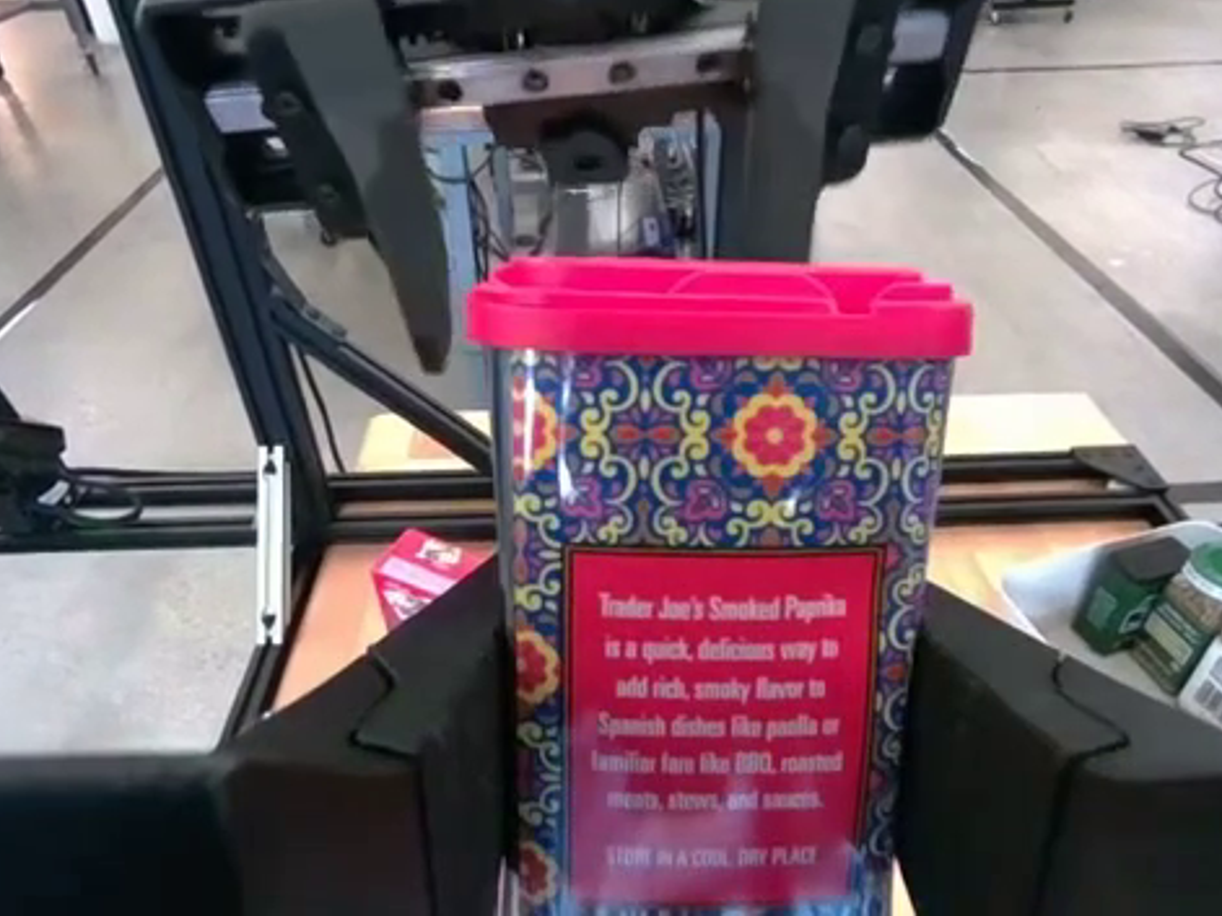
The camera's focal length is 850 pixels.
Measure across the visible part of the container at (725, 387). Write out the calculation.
True size ~ 3.9 cm
Edge pixels: (507, 586), (922, 586)
Size in pixels = 922 - 507 = 415 px
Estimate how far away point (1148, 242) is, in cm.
302.0
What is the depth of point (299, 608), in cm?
67.4
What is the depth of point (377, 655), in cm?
7.5
